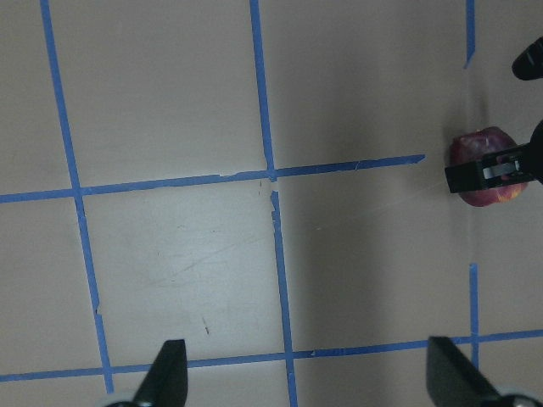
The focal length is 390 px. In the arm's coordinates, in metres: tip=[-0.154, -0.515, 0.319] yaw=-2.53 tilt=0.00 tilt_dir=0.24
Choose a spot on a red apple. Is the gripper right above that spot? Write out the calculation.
Red apple: at (468, 147)
Spot straight below the gripper: (286, 222)
Error right in the image ≈ 0.195 m
Error up in the image ≈ 0.084 m
Image right, in the arm's axes = (cos(yaw), sin(yaw)) = (cos(-2.53), sin(-2.53)) = (-0.819, -0.574)
Image up, in the arm's axes = (-sin(yaw), cos(yaw)) = (0.574, -0.819)
Move = error right × image right + error up × image up = 0.195 × (-0.819, -0.574) + 0.084 × (0.574, -0.819) = (-0.111, -0.181) m
Goal = tip + move = (-0.154, -0.515) + (-0.111, -0.181) = (-0.265, -0.696) m
Length of the move = √((-0.111)² + (-0.181)²) = 0.212 m
Lined up (within 0.02 m)? 0.212 ≥ 0.02, so no
